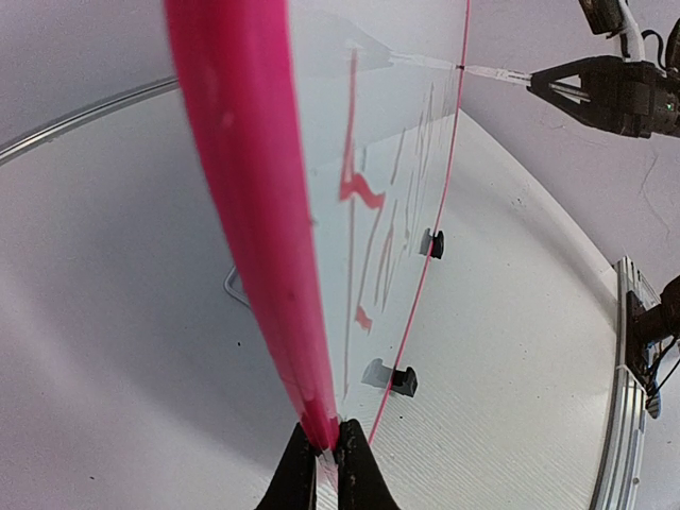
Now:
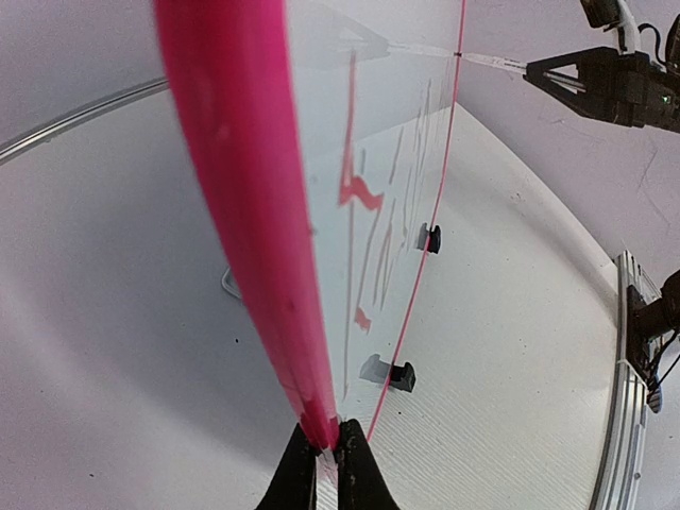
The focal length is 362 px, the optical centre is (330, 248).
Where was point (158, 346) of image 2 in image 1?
[160, 349]
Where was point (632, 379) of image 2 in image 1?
[631, 385]
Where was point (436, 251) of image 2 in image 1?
[439, 256]
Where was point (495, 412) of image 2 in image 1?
[495, 417]
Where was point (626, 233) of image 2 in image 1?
[626, 238]
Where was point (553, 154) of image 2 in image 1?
[554, 160]
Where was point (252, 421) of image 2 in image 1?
[253, 424]
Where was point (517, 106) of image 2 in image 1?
[519, 112]
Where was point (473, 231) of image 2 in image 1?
[474, 236]
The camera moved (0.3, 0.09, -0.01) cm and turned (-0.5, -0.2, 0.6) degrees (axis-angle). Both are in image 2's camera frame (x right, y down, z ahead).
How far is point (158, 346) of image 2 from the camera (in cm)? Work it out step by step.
Same point in image 1: (160, 349)
Lens distortion: too large to triangulate
Depth ≈ 23.2 cm
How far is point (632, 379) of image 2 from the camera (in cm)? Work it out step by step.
Same point in image 1: (631, 385)
Lens distortion: too large to triangulate
Depth ≈ 40.0 cm
